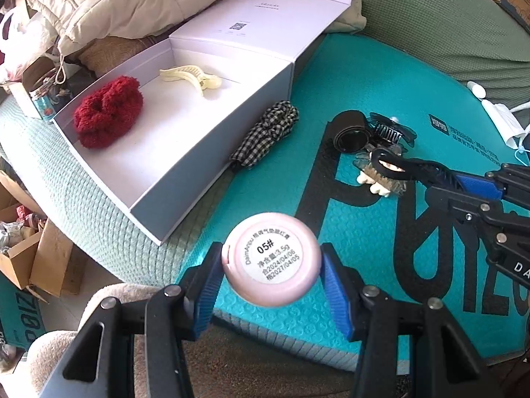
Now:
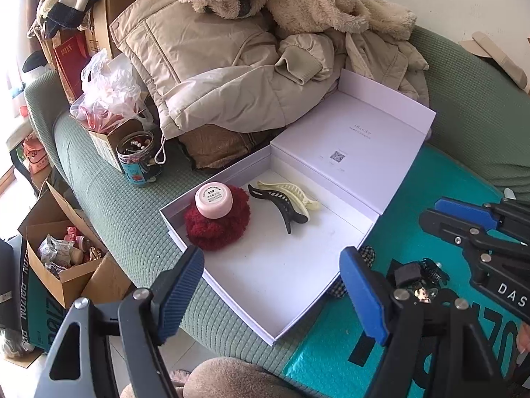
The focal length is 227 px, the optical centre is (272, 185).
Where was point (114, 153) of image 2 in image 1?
[28, 97]
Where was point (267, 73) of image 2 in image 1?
out of view
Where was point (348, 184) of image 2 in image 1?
[249, 43]
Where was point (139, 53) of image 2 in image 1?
[48, 3]
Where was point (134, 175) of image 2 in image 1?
[45, 109]
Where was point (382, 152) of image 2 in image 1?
[292, 17]
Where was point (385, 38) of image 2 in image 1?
out of view
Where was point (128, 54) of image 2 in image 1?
[40, 9]
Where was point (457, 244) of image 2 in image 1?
moved
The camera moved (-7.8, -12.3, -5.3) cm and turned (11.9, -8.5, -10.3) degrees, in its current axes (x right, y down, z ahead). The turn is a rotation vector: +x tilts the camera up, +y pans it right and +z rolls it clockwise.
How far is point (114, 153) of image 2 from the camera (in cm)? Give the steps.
In image 1: (28, 97)
Lens distortion: too large to triangulate
Estimated depth ≈ 36.2 cm
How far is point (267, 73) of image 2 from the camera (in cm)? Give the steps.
In image 1: out of view, so can't triangulate
Estimated depth ≈ 35.8 cm
